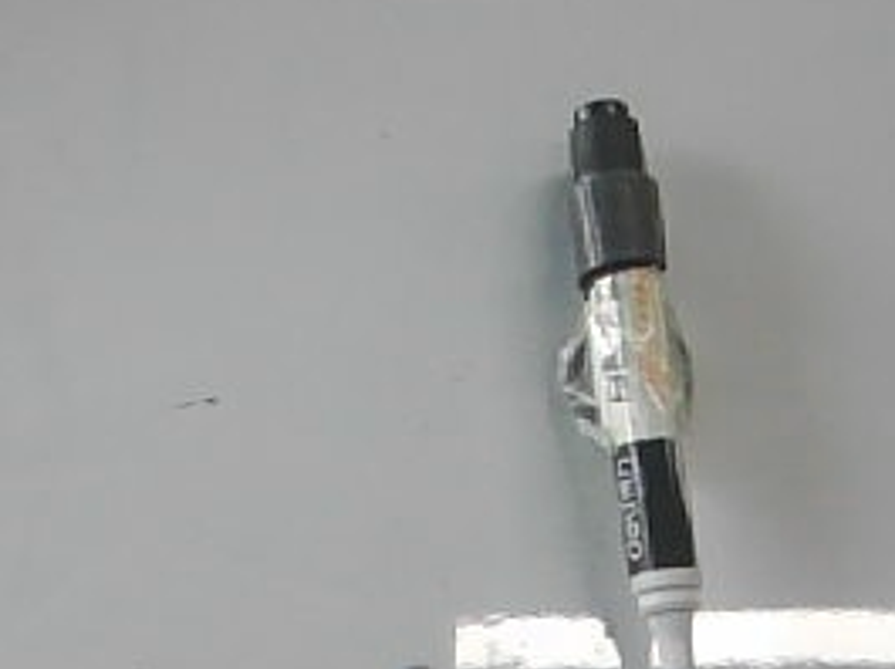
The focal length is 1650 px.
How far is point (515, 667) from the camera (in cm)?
36.9
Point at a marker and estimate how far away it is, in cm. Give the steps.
Location: (626, 359)
Edge pixels: (608, 99), (639, 605)
Size in pixels = √((639 - 608)² + (605 - 99)²) = 507 px
True size ≈ 11.3 cm
Depth = focal length × true size / size in pixels = 1650 × 11.3 / 507 = 36.8 cm
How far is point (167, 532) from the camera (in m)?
0.373
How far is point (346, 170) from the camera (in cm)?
38.8
